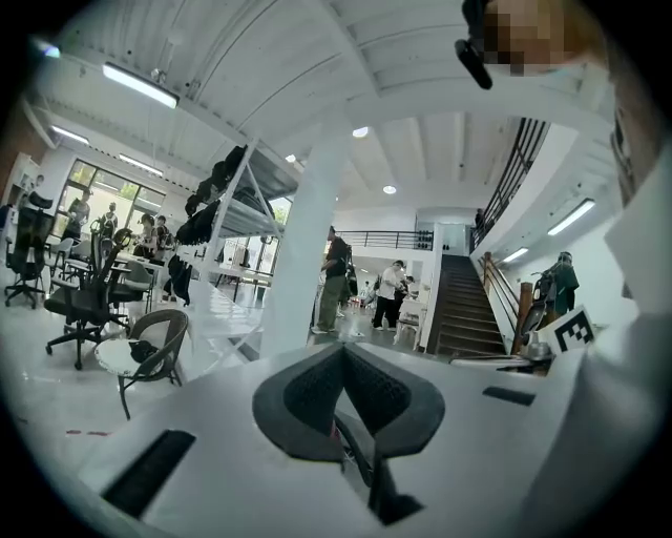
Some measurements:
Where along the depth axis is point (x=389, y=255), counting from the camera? 6.61 metres
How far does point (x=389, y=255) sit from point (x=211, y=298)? 6.32 metres
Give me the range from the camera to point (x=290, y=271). 0.97 metres
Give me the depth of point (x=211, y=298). 1.43 metres
